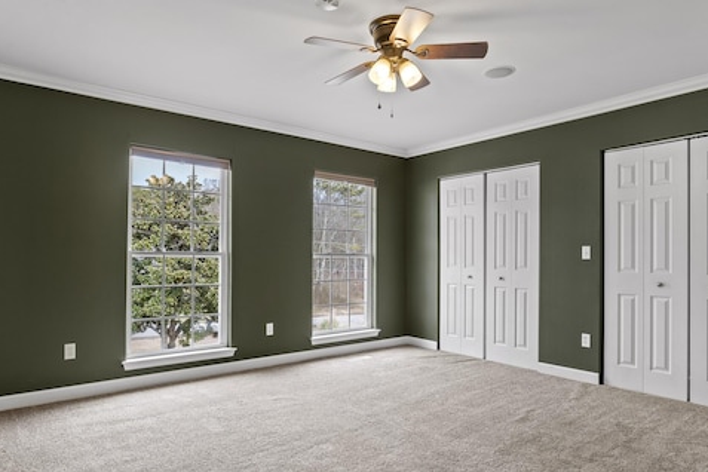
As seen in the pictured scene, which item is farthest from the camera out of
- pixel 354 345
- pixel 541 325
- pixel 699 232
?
pixel 354 345

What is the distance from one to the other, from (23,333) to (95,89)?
2028 mm

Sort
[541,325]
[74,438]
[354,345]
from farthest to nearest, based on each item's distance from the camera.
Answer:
1. [354,345]
2. [541,325]
3. [74,438]

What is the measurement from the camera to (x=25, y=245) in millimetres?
3629

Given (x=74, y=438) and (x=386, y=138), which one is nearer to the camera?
(x=74, y=438)

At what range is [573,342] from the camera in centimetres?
454

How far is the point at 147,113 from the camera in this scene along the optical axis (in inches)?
169

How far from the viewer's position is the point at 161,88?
4.04m

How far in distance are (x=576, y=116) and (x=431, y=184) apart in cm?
189

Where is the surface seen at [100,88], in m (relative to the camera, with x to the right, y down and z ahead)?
(-2.11, -1.22, 4.00)

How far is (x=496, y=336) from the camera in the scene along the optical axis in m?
5.21

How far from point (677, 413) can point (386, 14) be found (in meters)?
3.50

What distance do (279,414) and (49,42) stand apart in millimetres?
2971

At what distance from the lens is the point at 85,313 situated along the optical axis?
387cm

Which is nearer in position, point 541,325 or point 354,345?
point 541,325

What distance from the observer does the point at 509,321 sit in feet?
16.7

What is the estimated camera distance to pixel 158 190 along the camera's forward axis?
14.3ft

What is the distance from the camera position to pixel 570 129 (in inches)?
184

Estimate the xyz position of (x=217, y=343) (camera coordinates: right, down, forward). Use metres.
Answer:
(-1.35, 1.07, 4.66)

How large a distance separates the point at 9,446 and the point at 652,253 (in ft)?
16.2

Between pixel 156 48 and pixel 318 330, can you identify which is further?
pixel 318 330

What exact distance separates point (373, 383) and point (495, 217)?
7.58 feet

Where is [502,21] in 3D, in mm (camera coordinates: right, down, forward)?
(872, -1257, 2873)
